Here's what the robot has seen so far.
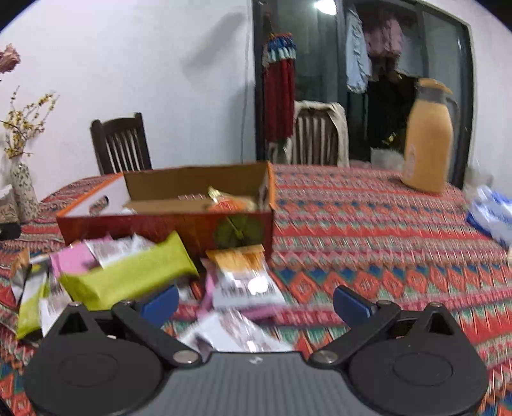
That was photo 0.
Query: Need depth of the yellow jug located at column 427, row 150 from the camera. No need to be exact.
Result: Roughly 0.48 meters.
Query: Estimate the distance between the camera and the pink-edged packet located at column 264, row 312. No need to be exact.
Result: It's about 0.21 meters away.
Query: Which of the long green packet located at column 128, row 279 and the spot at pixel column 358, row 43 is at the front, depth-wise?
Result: The long green packet located at column 128, row 279 is closest.
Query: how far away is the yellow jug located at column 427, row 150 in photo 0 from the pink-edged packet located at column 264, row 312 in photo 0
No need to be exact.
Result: 0.59 meters or so.
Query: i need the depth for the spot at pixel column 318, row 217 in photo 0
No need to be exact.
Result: About 0.40 meters from the camera.
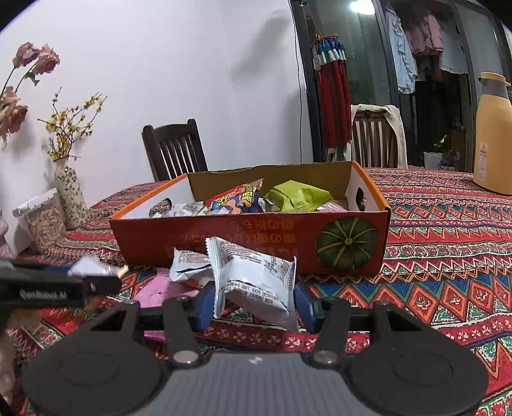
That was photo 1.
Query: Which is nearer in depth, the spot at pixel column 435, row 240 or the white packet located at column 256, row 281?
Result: The white packet located at column 256, row 281 is nearer.
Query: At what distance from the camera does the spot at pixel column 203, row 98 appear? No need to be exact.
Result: Approximately 1.33 meters.
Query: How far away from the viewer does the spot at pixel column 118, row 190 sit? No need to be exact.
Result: Roughly 0.78 meters.
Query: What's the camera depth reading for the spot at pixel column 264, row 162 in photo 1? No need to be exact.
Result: 1.99 meters, roughly.
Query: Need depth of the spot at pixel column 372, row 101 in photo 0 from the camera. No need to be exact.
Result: I'd estimate 2.89 meters.
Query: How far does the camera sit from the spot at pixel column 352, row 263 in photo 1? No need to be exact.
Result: Maybe 0.22 meters.
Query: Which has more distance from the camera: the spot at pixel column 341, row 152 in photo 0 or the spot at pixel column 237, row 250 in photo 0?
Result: The spot at pixel column 341, row 152 in photo 0 is deeper.
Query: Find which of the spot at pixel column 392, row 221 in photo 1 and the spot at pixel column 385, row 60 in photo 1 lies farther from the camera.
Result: The spot at pixel column 385, row 60 in photo 1 is further.
